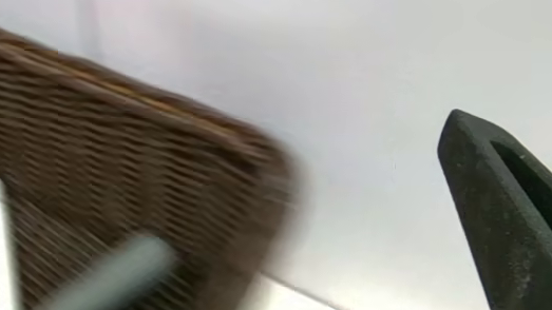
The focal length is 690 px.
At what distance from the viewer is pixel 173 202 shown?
1.100ft

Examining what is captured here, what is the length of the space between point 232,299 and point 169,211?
4.11 inches

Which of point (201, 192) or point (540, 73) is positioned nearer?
point (540, 73)

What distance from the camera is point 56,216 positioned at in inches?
14.72

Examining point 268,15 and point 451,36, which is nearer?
point 451,36

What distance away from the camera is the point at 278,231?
0.891 feet

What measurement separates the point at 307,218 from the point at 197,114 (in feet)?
0.248

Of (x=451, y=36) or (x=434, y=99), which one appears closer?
(x=451, y=36)

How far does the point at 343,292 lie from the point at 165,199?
0.344 feet

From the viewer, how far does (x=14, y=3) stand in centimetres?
32.4

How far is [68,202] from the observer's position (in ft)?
1.206

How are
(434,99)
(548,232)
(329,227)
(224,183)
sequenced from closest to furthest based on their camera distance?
(548,232) < (434,99) < (224,183) < (329,227)

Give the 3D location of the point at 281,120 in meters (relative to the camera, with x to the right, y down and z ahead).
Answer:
(0.001, -0.015, 0.300)

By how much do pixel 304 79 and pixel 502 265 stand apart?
0.180 metres

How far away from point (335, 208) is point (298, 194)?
18mm

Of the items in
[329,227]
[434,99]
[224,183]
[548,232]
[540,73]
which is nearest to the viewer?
[548,232]

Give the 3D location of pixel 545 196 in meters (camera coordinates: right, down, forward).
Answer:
(0.037, 0.006, 0.105)

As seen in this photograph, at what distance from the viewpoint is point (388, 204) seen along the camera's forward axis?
1.005 feet

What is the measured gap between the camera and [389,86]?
26.5cm

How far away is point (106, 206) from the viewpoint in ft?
1.170

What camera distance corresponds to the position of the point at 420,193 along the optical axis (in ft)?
0.966

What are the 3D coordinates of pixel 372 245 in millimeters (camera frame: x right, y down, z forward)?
(42, 42, 330)

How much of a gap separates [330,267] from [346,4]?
15.3 centimetres
